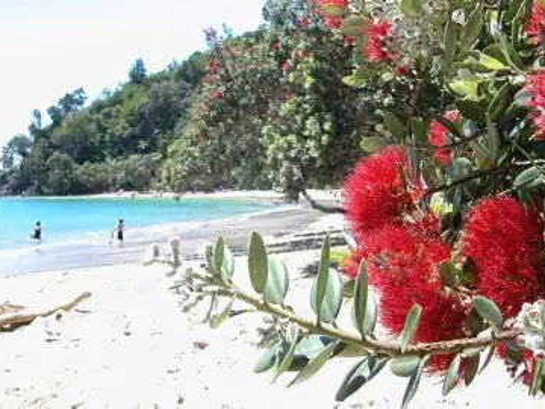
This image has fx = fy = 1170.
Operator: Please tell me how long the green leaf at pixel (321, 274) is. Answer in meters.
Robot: 0.070 meters
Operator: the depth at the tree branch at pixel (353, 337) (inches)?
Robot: 37.0 inches
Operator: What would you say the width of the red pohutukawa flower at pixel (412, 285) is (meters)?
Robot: 0.078 meters
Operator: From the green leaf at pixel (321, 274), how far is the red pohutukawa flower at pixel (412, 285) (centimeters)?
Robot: 15.1 centimeters
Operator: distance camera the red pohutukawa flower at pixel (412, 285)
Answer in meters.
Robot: 1.050 meters
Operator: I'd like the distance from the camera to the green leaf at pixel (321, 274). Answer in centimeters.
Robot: 92.6 centimeters
